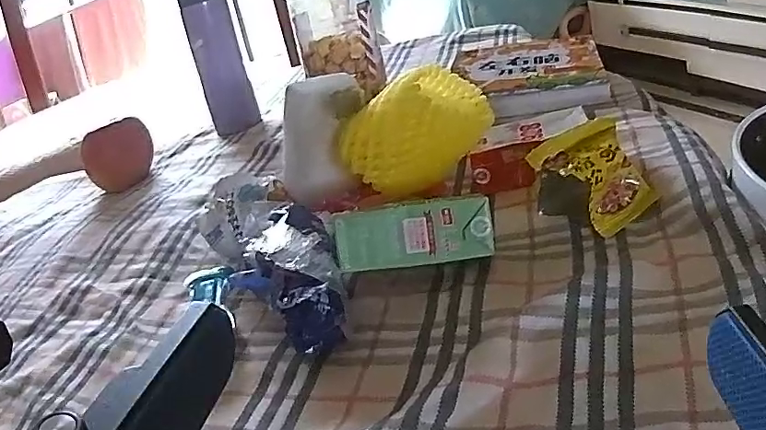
**I'm curious how wide the green carton is. I need it in millimetres. Answer in JSON.**
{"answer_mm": 34}

**Need the green carton's length. I need it in millimetres. Answer in JSON.**
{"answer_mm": 85}

**Along the viewing direction, how far away is the yellow snack bag near (585, 153)? I need it in millimetres. Answer in JSON.**
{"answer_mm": 324}

